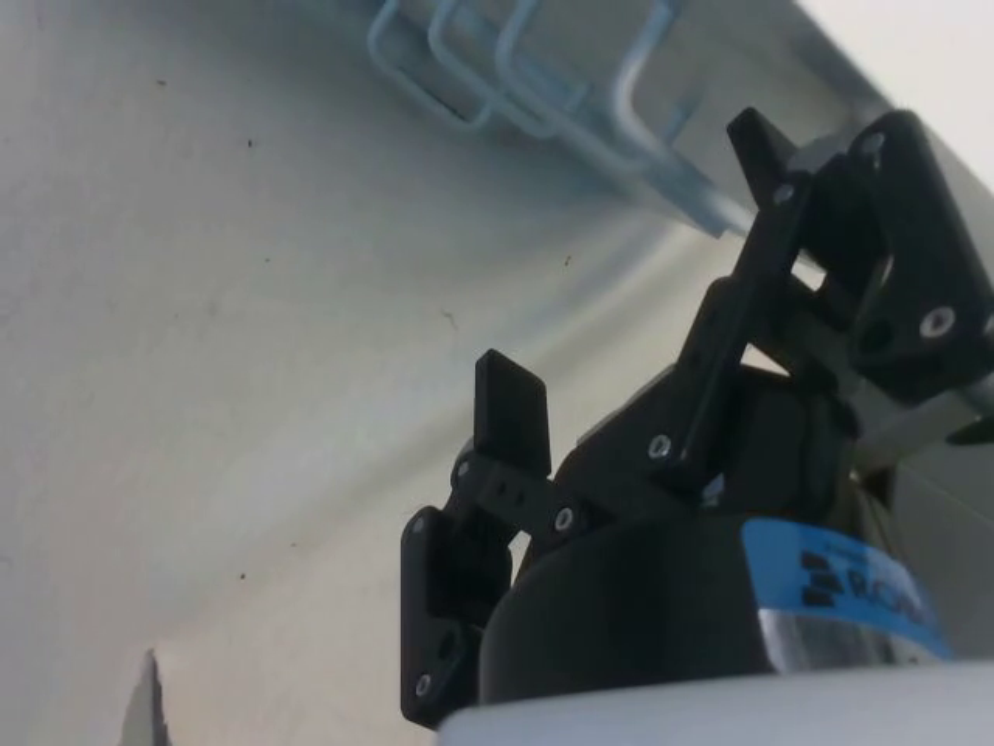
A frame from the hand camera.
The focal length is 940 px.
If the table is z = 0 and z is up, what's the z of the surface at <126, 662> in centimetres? 0.0
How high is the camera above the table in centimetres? 49.2
